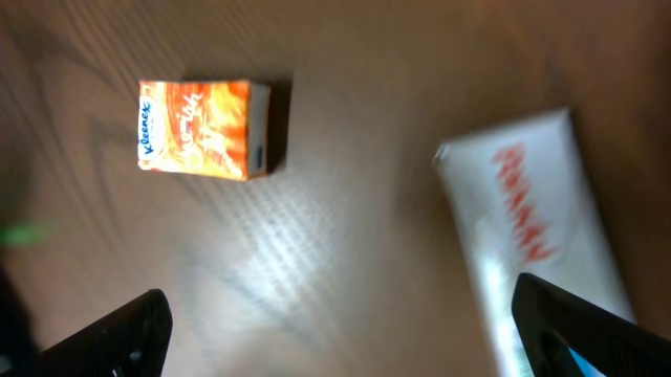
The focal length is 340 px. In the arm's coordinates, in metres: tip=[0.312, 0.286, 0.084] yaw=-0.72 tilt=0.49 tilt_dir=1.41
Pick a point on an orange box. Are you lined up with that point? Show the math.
Orange box: at (203, 118)
Where the gripper would land: (379, 247)
Error right in the picture ≈ -0.088 m
Error up in the picture ≈ 0.069 m
Picture right, in the arm's axes = (cos(yaw), sin(yaw)) = (cos(-0.72), sin(-0.72)) = (0.752, -0.659)
Picture up, in the arm's axes = (-sin(yaw), cos(yaw)) = (0.659, 0.752)
Move = error right · picture right + error up · picture up = -0.088 · (0.752, -0.659) + 0.069 · (0.659, 0.752) = (-0.021, 0.110) m
Target = tip + move = (0.312, 0.286) + (-0.021, 0.110) = (0.291, 0.396) m
Distance to move = √((-0.021)² + 0.110²) = 0.112 m
Lined up (within 0.02 m)? 0.112 ≥ 0.02, so no
